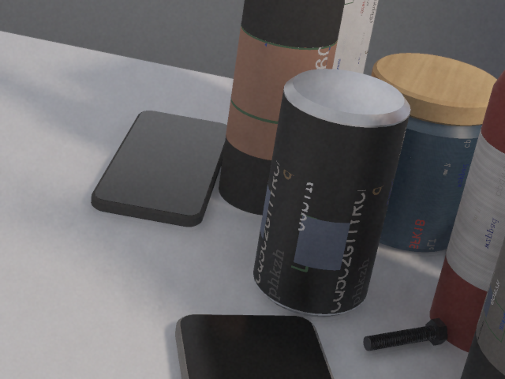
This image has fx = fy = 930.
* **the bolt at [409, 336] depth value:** 19.4 inches.
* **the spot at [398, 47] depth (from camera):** 130.0 inches.
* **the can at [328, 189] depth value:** 18.5 inches.
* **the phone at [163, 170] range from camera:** 24.3 inches.
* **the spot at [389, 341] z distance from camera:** 19.2 inches.
